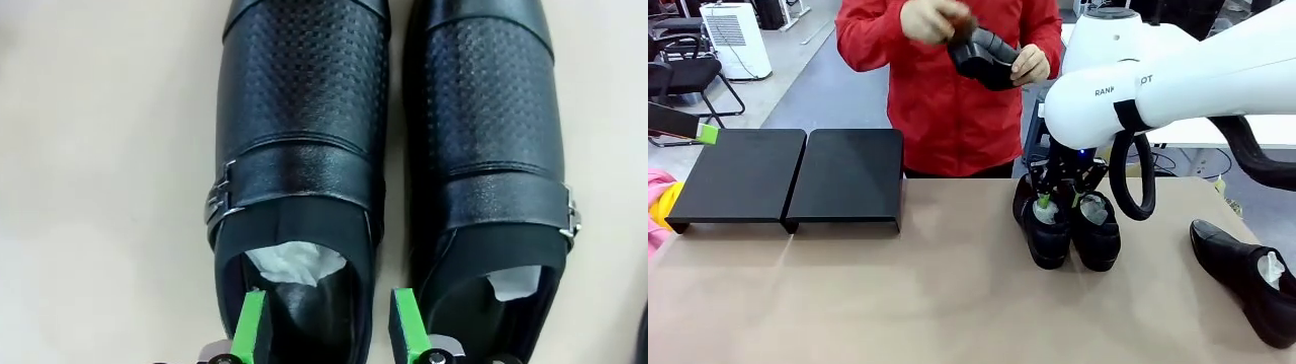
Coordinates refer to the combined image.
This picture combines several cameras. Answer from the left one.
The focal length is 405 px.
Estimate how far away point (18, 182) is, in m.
0.245
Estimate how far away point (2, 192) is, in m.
0.248
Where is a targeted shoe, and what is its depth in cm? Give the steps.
Position in the image: (302, 90)
Opposite edges: (216, 174), (383, 179)
Size in the image = sqrt((383 - 216)^2 + (179 - 174)^2) = 167 px
Actual size: about 7.2 cm
Distance from the camera = focal length * actual size / size in the image = 405 * 7.2 / 167 = 17.5 cm
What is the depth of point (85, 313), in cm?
27.5
